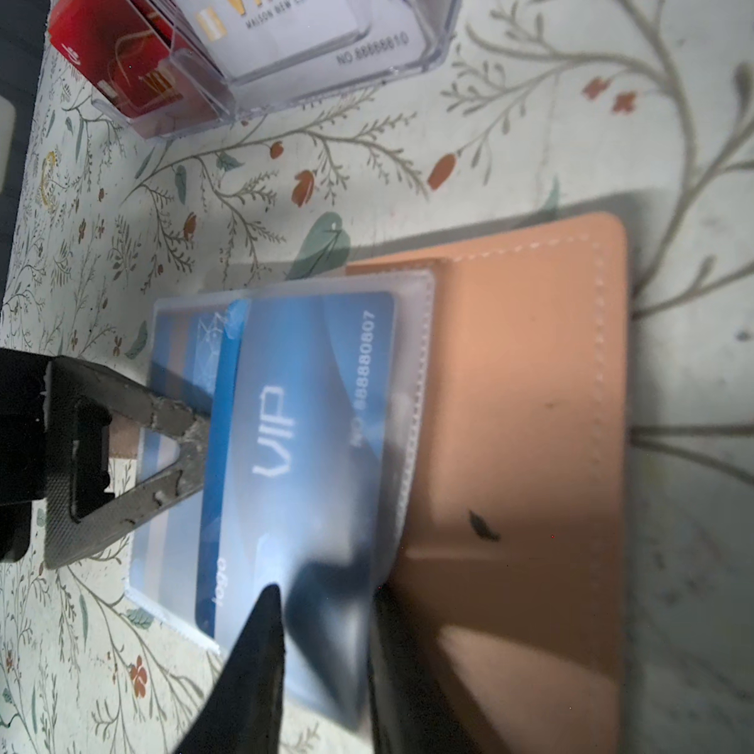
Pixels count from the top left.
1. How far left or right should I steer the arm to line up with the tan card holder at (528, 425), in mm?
The lateral offset of the tan card holder at (528, 425) from the gripper fingertips is 37 mm to the right.
